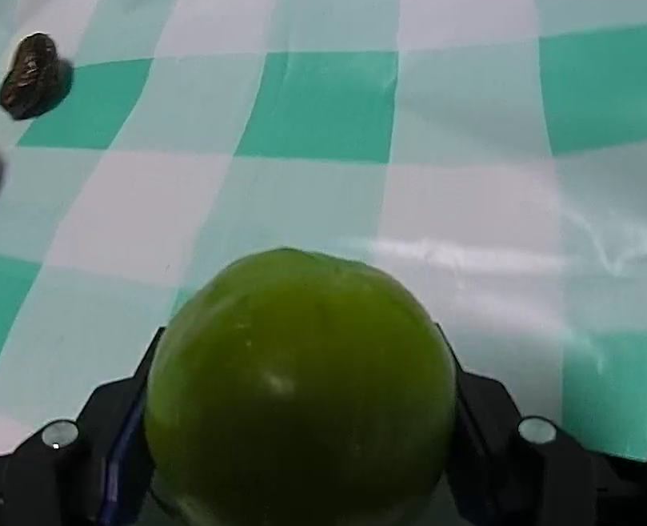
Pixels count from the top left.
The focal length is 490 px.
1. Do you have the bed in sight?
No.
2. How far does the green round fruit @ (300, 415) lie from the point of view of this shot? Round it.
Approx. 7cm.
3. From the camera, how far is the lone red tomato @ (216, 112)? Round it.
There isn't a lone red tomato in this view.
